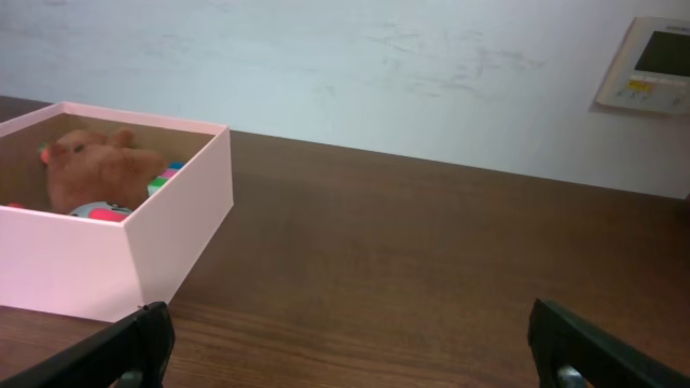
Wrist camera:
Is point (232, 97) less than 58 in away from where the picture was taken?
Yes
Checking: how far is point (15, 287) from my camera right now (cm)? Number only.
26.1
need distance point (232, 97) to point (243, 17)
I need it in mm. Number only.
131
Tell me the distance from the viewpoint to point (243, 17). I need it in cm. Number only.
54.4
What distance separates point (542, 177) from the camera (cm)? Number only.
61.4
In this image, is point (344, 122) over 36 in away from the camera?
No
